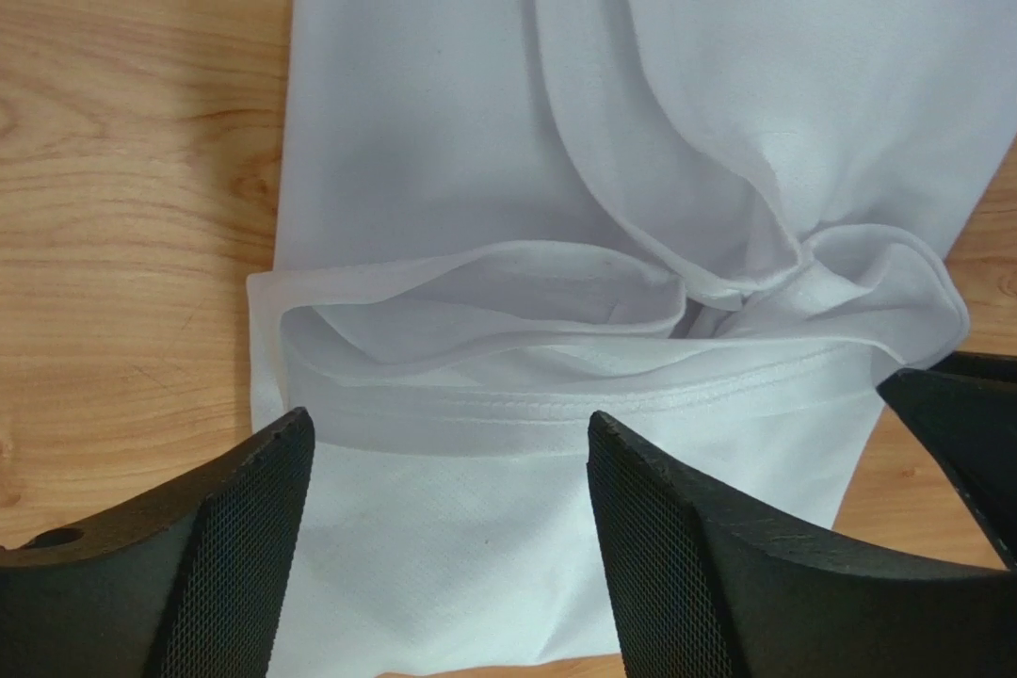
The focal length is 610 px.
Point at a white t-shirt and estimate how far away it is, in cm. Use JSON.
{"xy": [436, 169], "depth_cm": 16.4}
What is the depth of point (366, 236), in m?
0.17
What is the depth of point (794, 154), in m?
0.17
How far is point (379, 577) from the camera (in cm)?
21.0
